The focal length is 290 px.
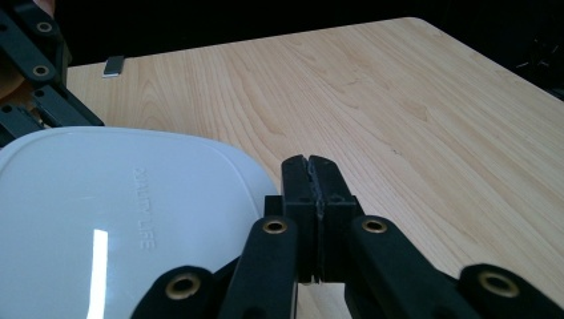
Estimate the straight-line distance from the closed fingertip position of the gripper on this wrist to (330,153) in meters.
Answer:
0.177

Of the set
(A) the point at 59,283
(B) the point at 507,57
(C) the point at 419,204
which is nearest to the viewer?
(A) the point at 59,283

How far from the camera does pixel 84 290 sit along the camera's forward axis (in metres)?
0.074

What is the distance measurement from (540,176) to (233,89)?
330mm

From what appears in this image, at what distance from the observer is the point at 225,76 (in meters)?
0.377

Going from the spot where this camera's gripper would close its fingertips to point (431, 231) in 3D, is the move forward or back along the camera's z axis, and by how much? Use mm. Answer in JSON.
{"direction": "forward", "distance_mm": 114}

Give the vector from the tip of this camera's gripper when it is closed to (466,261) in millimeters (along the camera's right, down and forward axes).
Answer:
(127, 66, 98)

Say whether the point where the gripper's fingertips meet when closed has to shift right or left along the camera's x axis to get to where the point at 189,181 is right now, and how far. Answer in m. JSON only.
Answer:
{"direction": "left", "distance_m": 0.040}

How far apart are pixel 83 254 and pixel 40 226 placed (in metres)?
0.014

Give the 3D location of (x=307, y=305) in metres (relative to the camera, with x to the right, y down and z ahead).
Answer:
(0.018, 0.096, 0.191)

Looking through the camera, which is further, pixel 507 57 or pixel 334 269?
pixel 507 57

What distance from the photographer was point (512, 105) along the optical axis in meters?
0.339

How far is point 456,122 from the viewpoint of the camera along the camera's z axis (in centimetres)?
31.7

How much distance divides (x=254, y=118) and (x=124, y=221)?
0.797 ft

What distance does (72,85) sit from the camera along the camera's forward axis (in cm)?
36.0

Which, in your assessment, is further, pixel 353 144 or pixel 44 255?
pixel 353 144

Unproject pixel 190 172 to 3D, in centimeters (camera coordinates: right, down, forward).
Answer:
(-3.1, 0.4, 9.9)

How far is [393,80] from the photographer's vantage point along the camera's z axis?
0.375 meters

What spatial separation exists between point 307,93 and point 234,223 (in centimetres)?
28.2

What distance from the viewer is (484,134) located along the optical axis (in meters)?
0.304

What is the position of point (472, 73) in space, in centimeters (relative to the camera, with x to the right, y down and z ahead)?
(26.0, -11.7, 38.7)

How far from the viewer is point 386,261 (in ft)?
0.194

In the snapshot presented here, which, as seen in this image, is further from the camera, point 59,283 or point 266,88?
point 266,88

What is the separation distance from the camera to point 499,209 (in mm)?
241

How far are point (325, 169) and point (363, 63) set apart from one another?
1.149 feet

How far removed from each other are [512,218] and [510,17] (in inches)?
53.43

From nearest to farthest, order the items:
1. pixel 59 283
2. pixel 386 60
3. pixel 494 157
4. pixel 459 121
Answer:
pixel 59 283 → pixel 494 157 → pixel 459 121 → pixel 386 60
